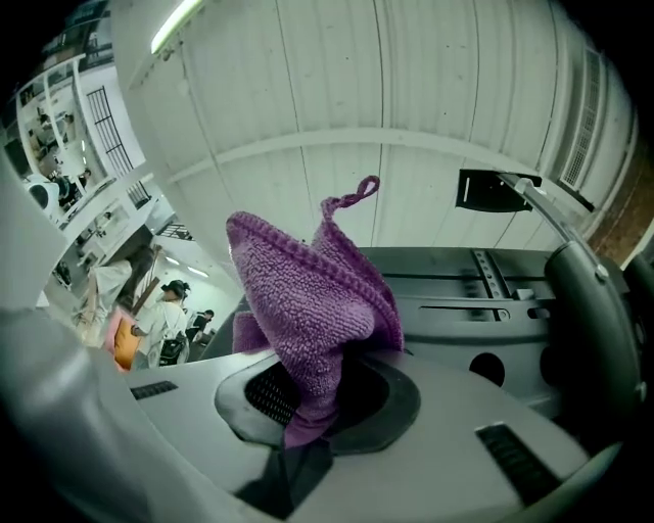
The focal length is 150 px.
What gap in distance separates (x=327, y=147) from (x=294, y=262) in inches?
60.43

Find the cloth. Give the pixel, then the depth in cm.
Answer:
(312,306), 6.8 cm

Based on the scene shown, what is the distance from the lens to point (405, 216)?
1.46 meters

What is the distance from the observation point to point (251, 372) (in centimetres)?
5.8

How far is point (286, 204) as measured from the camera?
180.8cm

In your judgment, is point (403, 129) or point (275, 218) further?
point (275, 218)

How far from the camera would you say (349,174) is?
4.362ft

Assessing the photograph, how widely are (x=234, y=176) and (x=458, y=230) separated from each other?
8.876 ft

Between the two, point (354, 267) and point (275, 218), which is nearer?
point (354, 267)

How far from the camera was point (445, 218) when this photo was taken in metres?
1.30

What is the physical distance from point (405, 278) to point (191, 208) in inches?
142.56

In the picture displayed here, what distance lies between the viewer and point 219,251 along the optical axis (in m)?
3.25

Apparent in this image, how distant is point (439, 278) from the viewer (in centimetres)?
22.6

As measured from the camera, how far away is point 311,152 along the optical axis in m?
1.27

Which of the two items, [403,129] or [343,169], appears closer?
[403,129]

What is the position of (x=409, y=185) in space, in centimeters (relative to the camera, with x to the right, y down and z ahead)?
(78.2, -71.5, 122.4)

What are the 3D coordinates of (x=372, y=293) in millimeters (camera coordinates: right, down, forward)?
(24, 15, 75)

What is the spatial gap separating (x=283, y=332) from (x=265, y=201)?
2.11 m
